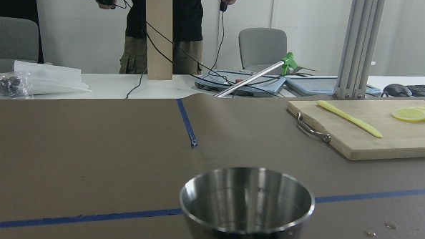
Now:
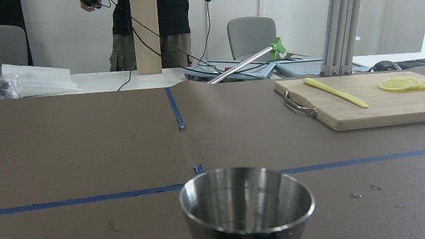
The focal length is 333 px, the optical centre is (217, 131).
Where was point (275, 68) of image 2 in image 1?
[286, 83]
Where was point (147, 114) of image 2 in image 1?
[159, 127]
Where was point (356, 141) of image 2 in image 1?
[370, 173]
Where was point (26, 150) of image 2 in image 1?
[37, 157]
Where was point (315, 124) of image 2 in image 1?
[328, 151]
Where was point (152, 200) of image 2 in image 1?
[163, 222]
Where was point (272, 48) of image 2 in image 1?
[284, 62]
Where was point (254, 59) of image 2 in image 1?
[265, 72]
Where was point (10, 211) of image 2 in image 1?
[20, 224]
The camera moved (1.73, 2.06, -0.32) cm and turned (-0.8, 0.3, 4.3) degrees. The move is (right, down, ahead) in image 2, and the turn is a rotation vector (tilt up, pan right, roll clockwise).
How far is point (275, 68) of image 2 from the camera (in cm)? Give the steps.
In image 1: (286, 83)
Lens distortion: small
Without the rotation = (286, 83) rotated by (0.8, -0.3, -4.3) degrees = (280, 73)
Disparity in x = 280 - 275 = 5 px, too small to triangulate
Depth ≈ 124.8 cm
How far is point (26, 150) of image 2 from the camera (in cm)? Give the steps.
In image 1: (37, 157)
Lens distortion: small
Without the rotation = (37, 157) rotated by (0.8, -0.3, -4.3) degrees = (37, 166)
Disparity in y = 166 - 150 = 16 px
Pixels from centre = 166 - 131 = 35 px
Depth = (focal length · move down - pixels from centre · move ahead) / disparity = (333 · 2.06 - 35 · (-0.32)) / 16 = (685.98 - (-11.2)) / 16 = 697.18 / 16 = 43.6 cm
